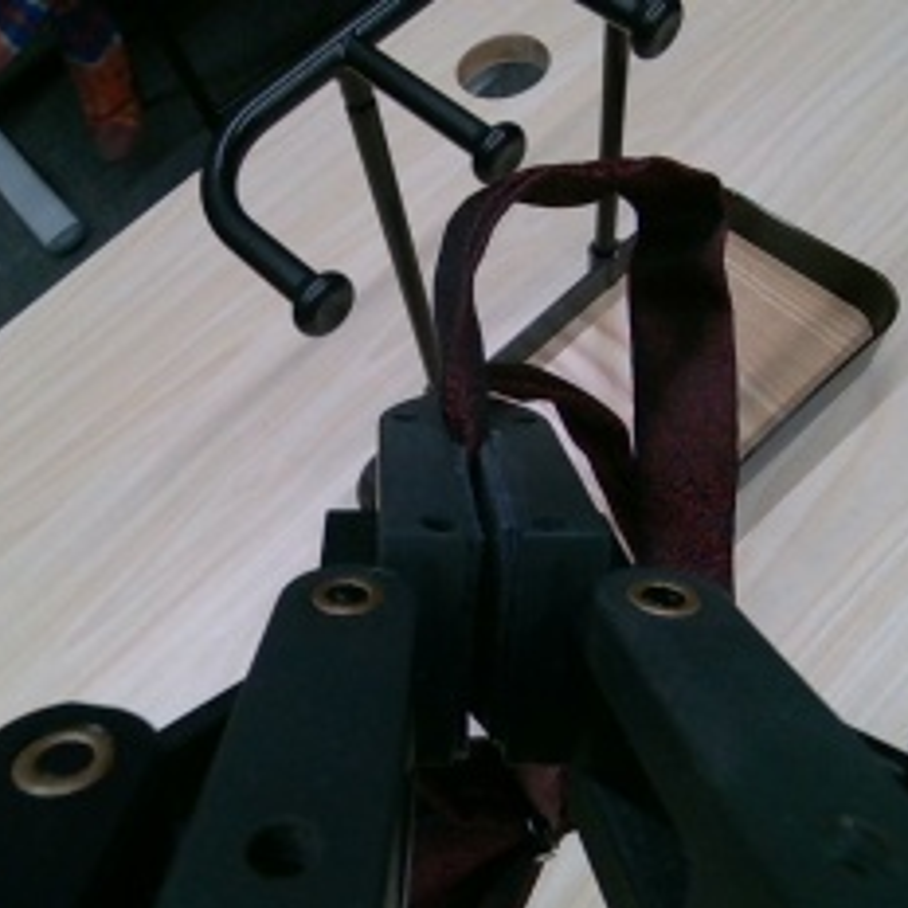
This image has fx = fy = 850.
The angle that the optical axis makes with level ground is 62°.
